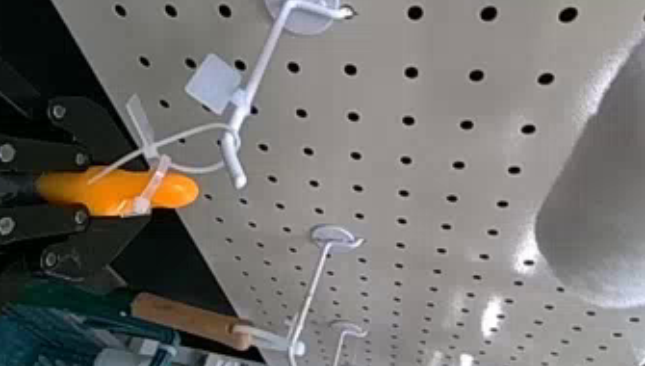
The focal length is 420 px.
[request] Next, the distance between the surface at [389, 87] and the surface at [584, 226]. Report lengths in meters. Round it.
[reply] 0.12
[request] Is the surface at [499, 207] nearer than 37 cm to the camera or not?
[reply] Yes
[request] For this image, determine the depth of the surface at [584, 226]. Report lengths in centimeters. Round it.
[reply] 11
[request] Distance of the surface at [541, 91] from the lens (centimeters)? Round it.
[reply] 19
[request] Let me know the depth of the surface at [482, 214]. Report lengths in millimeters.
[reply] 259
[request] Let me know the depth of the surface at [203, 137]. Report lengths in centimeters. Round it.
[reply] 27
